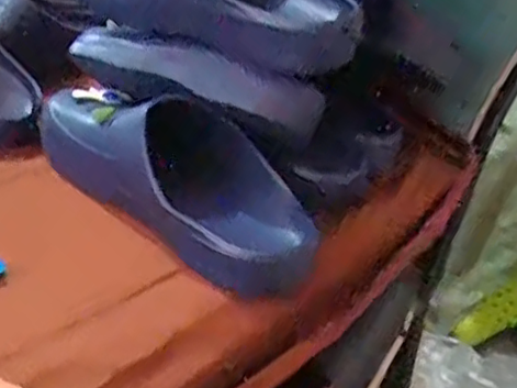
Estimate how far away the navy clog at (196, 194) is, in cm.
59.6
